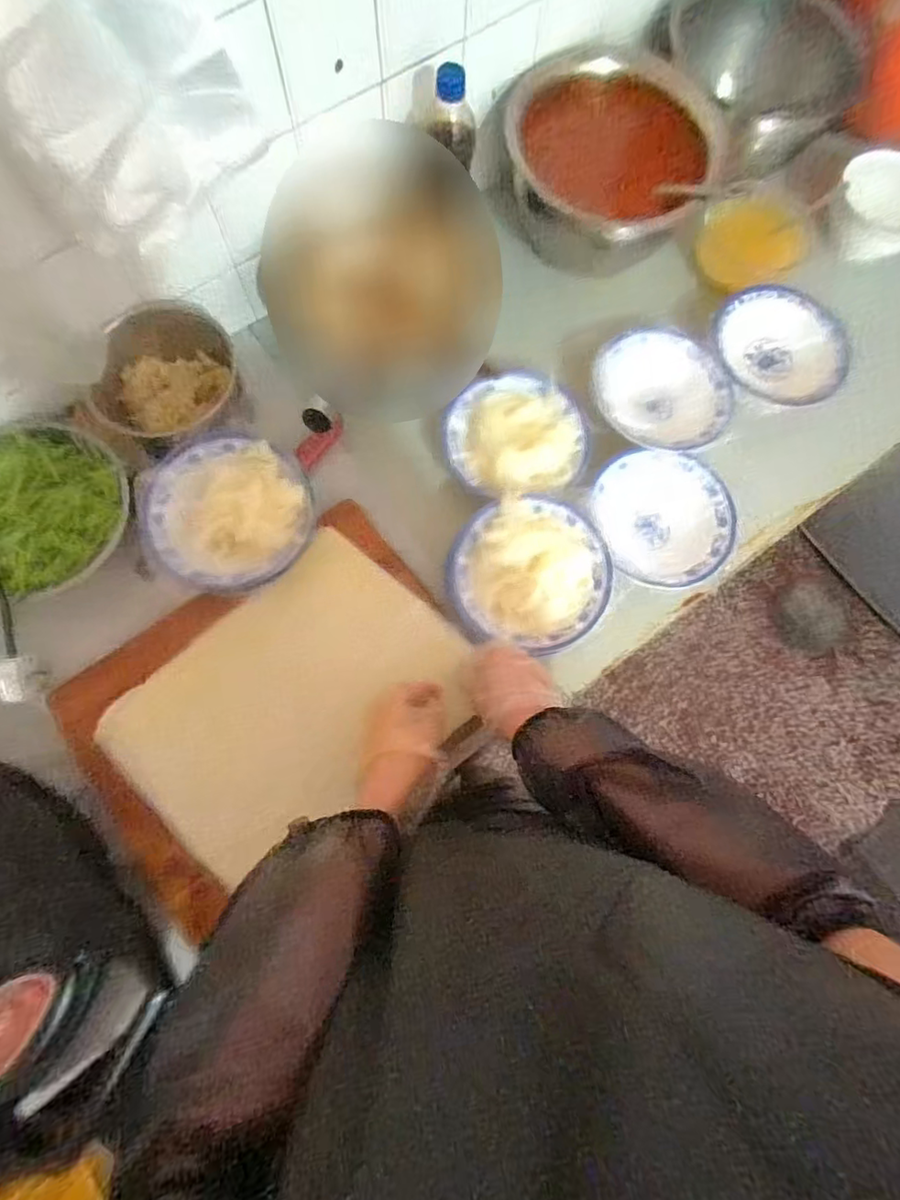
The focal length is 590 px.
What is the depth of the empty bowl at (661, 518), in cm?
68.9
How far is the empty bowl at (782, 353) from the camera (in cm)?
77.4
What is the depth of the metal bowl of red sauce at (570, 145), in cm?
73.3
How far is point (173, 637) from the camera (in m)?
0.60
